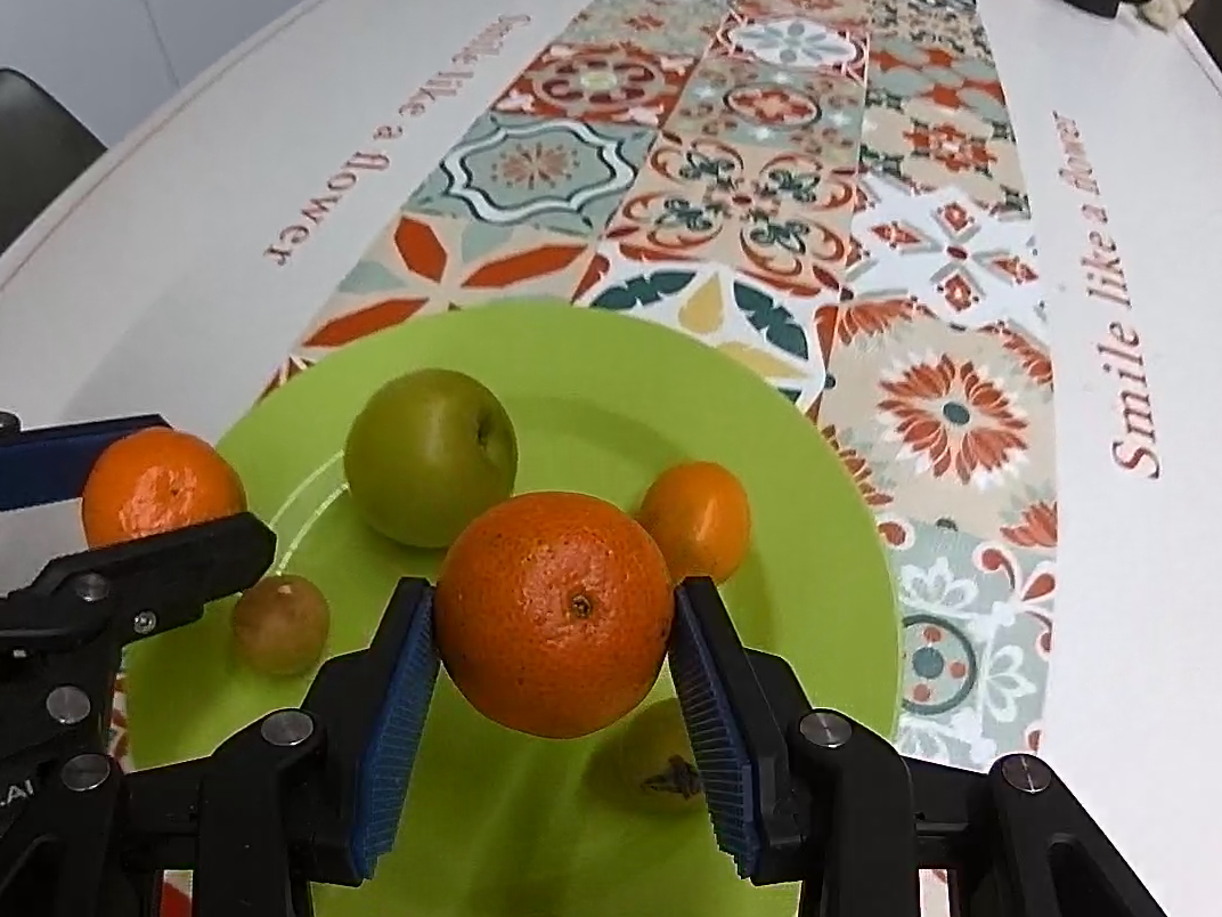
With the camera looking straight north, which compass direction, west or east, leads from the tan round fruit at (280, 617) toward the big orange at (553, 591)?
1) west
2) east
2)
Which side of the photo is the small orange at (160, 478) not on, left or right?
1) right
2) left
1)
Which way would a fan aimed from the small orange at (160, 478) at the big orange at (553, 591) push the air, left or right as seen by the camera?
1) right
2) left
1)
